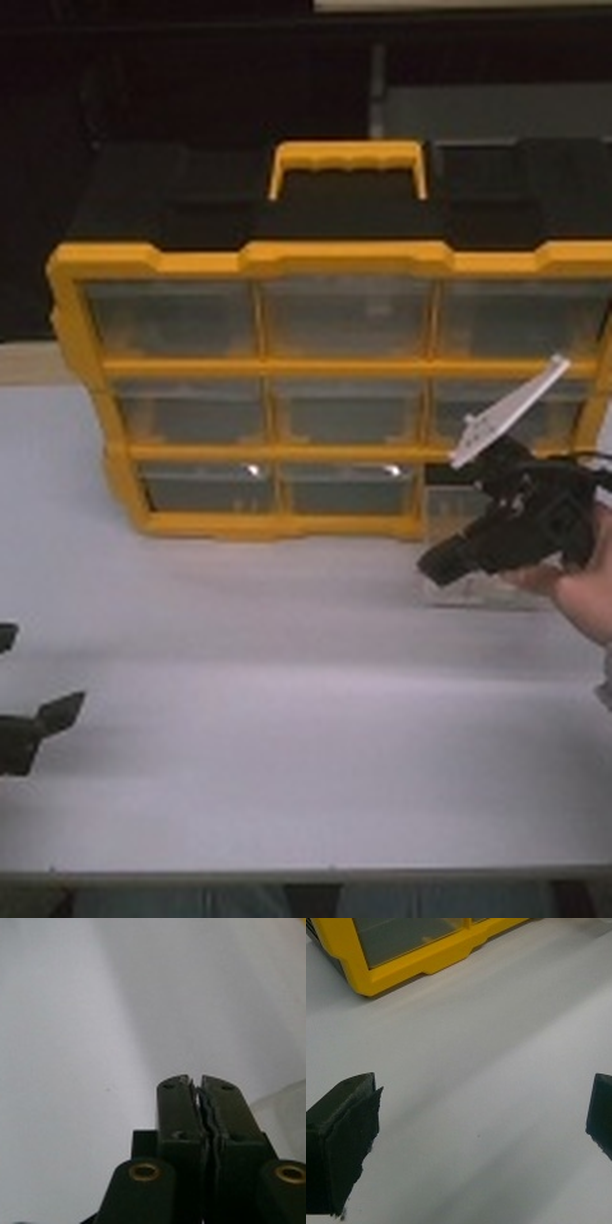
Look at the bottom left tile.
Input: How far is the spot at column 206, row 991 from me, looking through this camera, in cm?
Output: 23.8 cm.
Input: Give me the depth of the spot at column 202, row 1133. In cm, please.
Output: 8.1 cm.
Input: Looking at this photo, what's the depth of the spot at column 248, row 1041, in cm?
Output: 22.3 cm.
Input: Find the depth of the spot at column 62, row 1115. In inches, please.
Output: 9.6 in.
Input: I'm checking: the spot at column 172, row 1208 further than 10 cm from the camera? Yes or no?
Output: No.
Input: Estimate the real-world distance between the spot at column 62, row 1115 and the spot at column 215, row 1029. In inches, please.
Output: 4.2 in.
